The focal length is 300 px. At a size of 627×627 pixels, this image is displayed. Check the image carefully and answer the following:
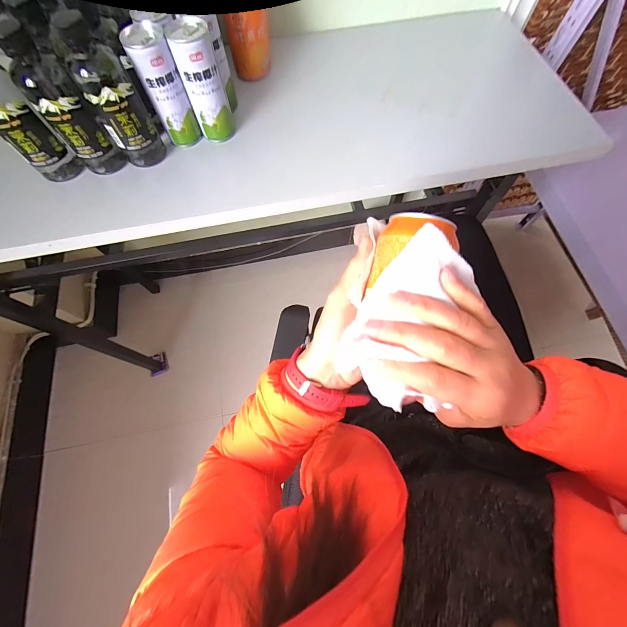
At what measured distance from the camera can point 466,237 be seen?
585 mm

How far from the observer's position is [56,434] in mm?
1089

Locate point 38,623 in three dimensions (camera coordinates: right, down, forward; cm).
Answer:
(-80.0, 90.2, 87.4)

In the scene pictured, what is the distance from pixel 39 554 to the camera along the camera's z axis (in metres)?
0.94

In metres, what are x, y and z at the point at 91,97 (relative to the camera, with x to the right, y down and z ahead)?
(-0.274, -0.267, 0.371)

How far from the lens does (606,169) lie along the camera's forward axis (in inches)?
35.48

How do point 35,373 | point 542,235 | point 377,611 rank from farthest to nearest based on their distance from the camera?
point 542,235 > point 35,373 > point 377,611

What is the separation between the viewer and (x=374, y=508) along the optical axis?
213mm

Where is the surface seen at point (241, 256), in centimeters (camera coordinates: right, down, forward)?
(-30.7, -24.5, 128.6)

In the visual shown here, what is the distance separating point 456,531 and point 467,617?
0.05m

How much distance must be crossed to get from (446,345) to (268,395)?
16.9cm

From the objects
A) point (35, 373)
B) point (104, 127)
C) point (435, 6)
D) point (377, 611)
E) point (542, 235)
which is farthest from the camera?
point (542, 235)

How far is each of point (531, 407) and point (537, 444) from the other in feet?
0.10

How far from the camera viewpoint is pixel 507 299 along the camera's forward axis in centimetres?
53.8

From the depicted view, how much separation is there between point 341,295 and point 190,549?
0.749 ft

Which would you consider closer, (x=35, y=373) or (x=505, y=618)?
(x=505, y=618)

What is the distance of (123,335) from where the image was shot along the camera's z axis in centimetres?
122.2

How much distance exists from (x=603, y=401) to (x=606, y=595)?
0.12 meters

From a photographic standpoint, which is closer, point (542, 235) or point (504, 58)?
point (504, 58)

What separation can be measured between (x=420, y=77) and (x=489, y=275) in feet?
1.31

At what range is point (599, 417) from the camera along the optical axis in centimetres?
22.6

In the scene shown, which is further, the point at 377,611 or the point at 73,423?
the point at 73,423

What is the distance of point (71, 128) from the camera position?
0.39 metres
